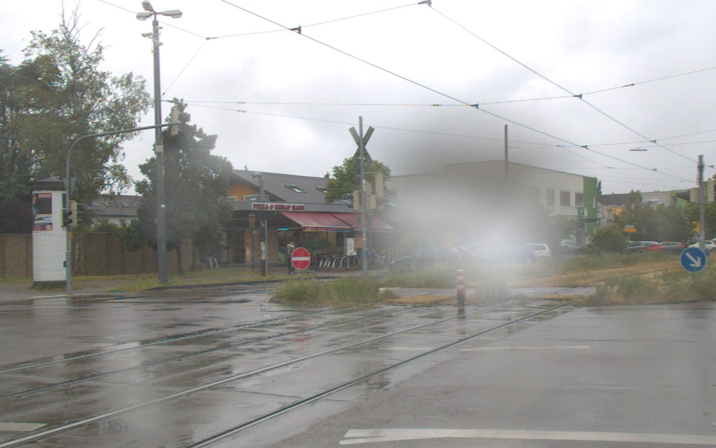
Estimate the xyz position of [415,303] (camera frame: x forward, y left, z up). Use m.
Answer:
(18.61, -1.44, -1.87)

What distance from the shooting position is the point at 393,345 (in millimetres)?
11073

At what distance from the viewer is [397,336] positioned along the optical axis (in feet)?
40.4

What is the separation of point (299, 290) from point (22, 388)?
36.9ft

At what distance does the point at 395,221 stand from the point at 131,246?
22.5 metres

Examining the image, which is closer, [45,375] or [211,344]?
[45,375]

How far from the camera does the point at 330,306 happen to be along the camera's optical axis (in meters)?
18.5

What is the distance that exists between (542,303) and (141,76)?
93.2 feet

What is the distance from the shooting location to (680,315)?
17999mm

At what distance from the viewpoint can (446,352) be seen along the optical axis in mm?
10280

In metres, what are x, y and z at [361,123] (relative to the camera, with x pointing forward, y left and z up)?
(23.34, -0.09, 2.97)

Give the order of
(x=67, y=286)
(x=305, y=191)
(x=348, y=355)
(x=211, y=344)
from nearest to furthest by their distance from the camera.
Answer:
(x=348, y=355) → (x=211, y=344) → (x=305, y=191) → (x=67, y=286)

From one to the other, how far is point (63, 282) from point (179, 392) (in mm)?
24652

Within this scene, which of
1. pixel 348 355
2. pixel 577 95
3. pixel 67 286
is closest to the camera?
pixel 348 355

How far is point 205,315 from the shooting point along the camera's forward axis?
1626cm

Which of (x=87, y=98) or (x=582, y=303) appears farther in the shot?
(x=87, y=98)

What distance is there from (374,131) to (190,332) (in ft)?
37.7

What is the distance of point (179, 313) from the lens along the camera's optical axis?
1659 centimetres

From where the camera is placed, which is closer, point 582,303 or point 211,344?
point 211,344

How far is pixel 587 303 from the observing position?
17118 millimetres

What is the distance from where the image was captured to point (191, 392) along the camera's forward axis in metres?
7.78

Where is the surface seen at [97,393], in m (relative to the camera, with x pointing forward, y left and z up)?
(8.08, 2.80, -1.74)

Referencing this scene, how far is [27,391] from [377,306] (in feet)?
41.6
